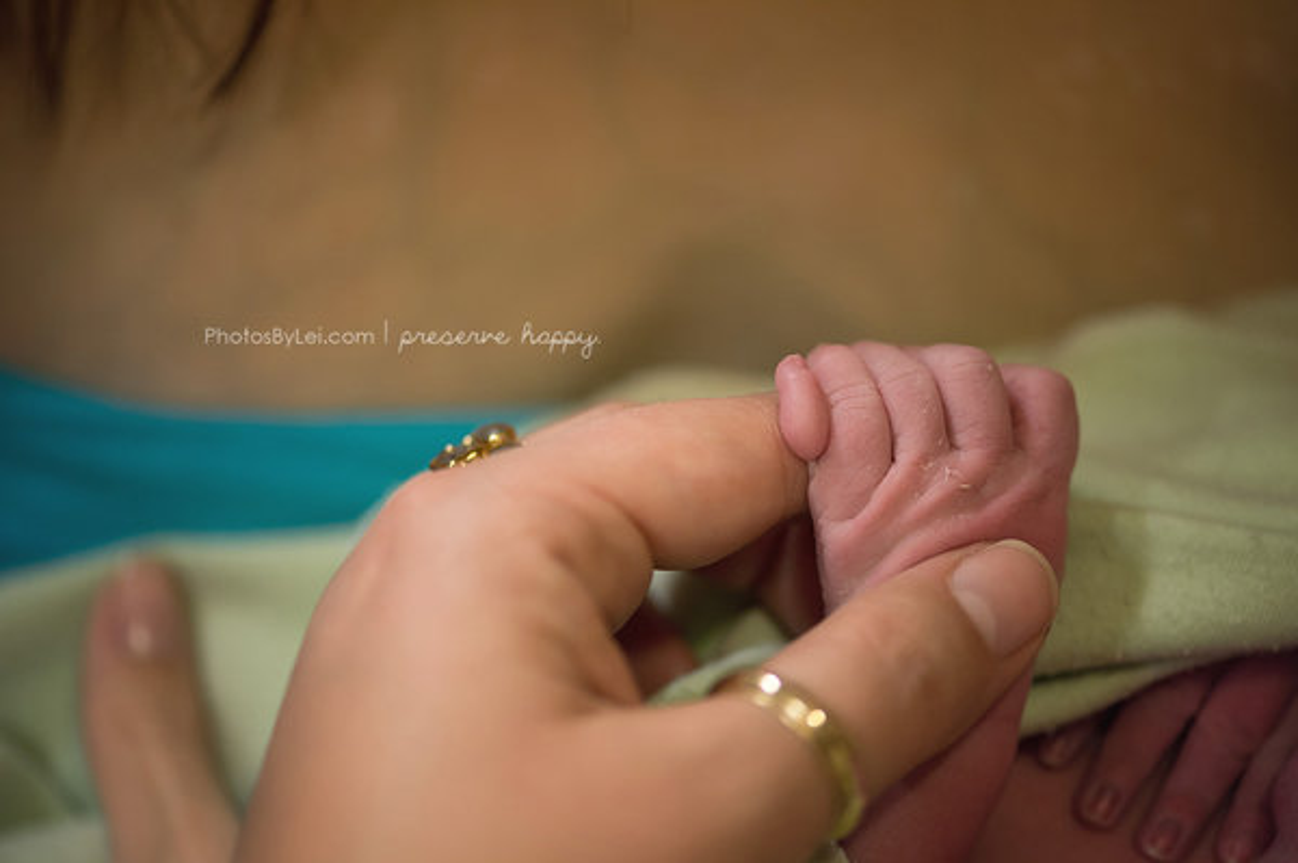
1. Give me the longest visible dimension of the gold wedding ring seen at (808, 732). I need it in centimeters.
2.0 centimetres
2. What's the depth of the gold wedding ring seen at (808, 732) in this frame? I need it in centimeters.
14.4 centimetres
